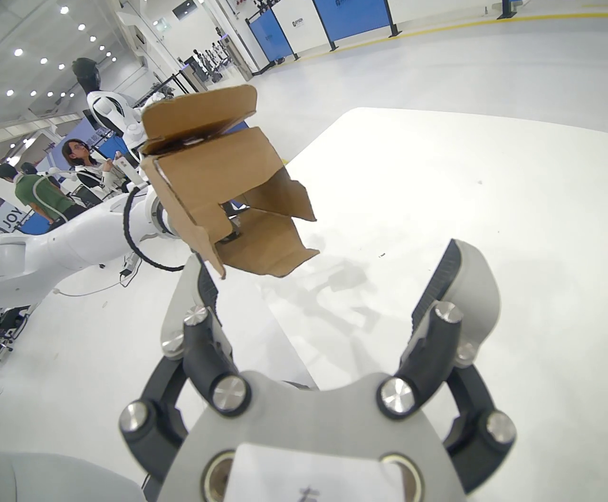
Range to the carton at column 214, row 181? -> approx. 15.6 centimeters
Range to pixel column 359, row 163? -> approx. 56.4 centimeters
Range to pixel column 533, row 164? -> approx. 35.4 centimeters
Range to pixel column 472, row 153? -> approx. 42.4 centimeters
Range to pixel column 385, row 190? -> approx. 46.7 centimeters
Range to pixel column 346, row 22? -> approx. 344.4 centimeters
